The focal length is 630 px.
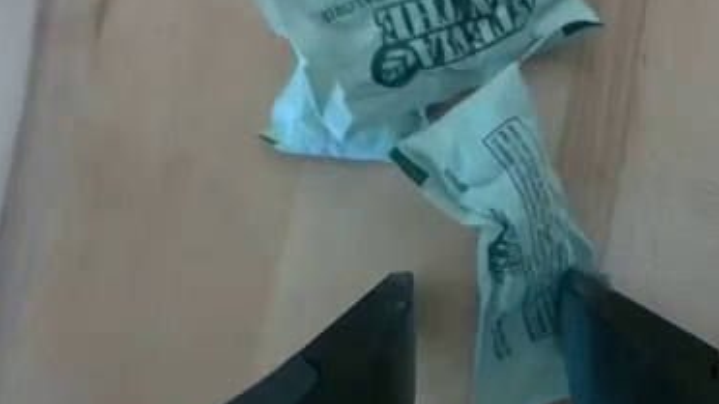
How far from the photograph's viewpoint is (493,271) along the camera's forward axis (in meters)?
0.097

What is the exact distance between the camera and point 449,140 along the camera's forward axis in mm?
96

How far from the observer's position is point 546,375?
0.103 m

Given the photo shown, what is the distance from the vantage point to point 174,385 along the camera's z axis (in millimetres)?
113

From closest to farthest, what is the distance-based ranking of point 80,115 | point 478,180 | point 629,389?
point 629,389
point 478,180
point 80,115

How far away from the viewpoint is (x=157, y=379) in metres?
0.114

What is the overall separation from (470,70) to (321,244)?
0.129ft

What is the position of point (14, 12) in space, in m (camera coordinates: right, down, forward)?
(-0.063, -0.035, 0.122)

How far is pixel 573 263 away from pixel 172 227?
70 mm

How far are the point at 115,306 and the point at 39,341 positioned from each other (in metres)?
0.015

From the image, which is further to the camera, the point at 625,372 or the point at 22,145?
the point at 22,145

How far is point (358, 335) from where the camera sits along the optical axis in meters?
0.081

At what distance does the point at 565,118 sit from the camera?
10.7 centimetres

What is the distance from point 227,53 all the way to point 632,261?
81 mm

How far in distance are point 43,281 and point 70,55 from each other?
0.135 feet

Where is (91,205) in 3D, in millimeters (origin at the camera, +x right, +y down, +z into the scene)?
(-47, 1, 118)

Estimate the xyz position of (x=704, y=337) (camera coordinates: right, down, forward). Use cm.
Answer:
(5.9, 2.3, 10.1)

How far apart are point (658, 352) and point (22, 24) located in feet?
0.397

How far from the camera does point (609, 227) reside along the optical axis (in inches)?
4.11

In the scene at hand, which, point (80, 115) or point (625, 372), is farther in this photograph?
point (80, 115)

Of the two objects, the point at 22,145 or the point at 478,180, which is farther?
the point at 22,145

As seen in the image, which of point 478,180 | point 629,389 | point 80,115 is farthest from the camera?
point 80,115

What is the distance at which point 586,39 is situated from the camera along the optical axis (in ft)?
0.352
